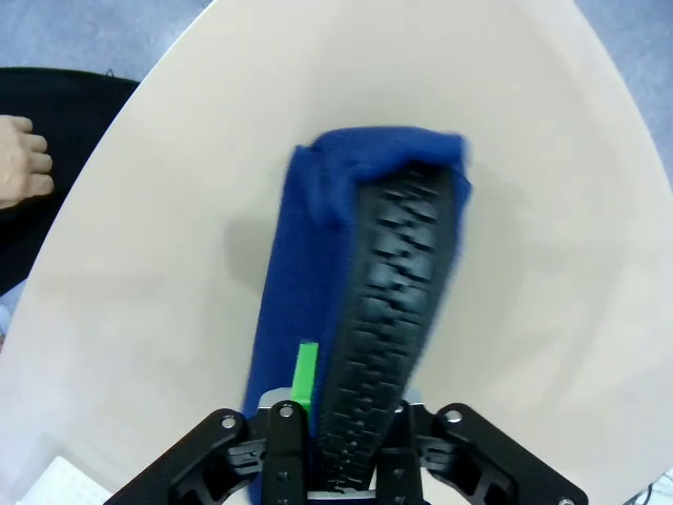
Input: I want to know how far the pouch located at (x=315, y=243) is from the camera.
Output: I'd estimate 164 millimeters.
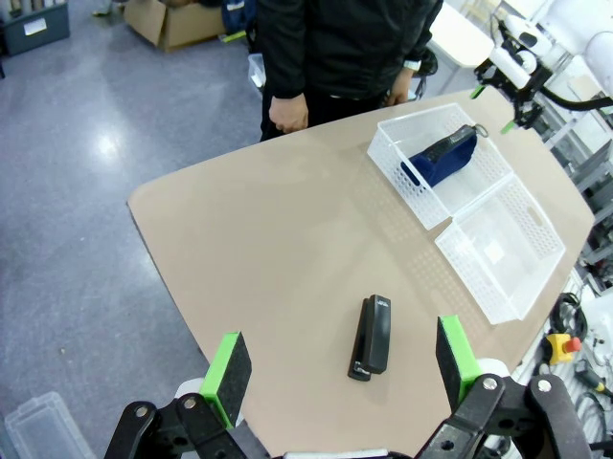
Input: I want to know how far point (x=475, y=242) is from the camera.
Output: I'd estimate 637 millimeters.
